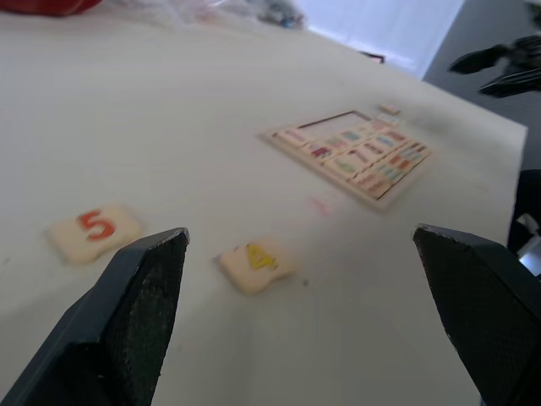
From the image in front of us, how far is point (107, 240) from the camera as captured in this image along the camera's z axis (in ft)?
0.520

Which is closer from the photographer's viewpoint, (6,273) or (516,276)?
(516,276)

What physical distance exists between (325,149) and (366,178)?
0.049m

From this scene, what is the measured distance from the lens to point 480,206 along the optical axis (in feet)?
1.045

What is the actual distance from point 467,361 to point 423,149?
35.6 cm

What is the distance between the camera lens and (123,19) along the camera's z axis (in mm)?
494

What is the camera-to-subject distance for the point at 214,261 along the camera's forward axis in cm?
16.7

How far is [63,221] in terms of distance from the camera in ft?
0.525

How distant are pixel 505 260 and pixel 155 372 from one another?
0.081 meters

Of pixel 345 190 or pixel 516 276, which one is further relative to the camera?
pixel 345 190

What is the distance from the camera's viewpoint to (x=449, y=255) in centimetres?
8.6

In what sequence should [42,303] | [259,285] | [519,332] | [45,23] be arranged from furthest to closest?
[45,23], [259,285], [42,303], [519,332]

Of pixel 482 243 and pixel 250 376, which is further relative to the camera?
pixel 250 376

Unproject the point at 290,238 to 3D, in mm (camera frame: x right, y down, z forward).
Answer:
(10, 20, 199)

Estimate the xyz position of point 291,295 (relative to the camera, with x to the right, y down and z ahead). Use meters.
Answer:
(0.009, 0.045, 0.164)

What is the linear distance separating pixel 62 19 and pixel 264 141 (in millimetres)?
341

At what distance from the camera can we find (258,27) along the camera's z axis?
2.396 ft

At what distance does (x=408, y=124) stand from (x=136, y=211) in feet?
1.341

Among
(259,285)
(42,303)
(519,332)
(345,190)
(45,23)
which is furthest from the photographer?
(45,23)

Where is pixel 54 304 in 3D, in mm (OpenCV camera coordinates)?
(-84, 39, 127)

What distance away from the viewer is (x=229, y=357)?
0.130m

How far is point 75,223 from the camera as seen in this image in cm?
16.0

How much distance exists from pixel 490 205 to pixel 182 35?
1.590 feet
